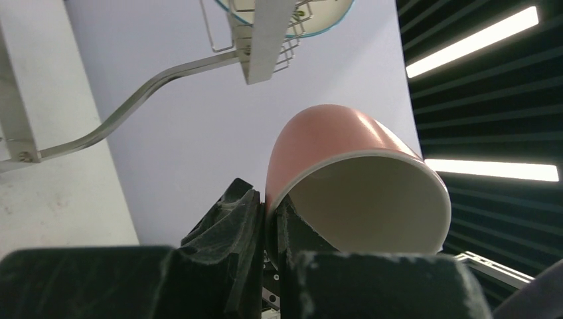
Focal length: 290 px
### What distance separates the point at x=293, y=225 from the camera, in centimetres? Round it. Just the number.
9

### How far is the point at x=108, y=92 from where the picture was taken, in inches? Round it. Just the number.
30

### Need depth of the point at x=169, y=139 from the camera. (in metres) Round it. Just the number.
0.78

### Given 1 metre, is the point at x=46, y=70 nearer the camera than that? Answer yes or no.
yes

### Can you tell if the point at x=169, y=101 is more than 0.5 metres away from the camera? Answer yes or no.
yes

